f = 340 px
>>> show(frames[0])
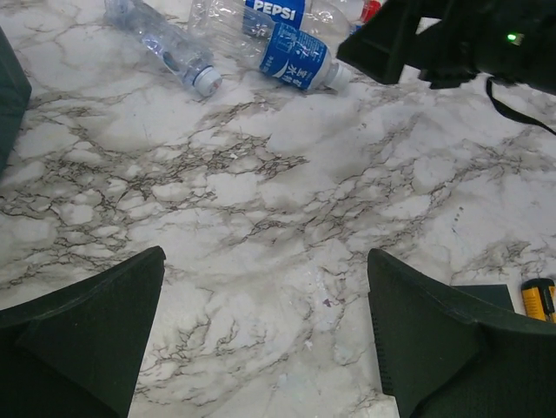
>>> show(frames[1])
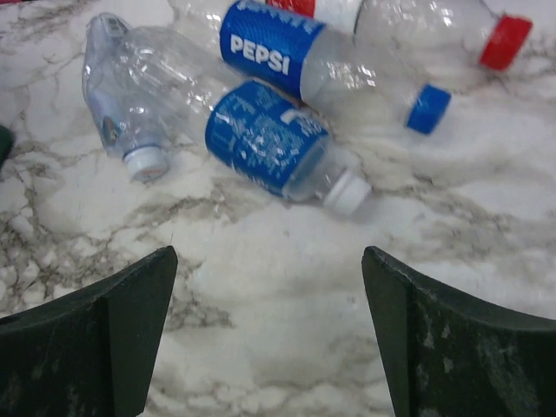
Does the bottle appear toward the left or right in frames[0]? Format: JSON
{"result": "left"}

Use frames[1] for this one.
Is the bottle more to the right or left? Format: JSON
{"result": "left"}

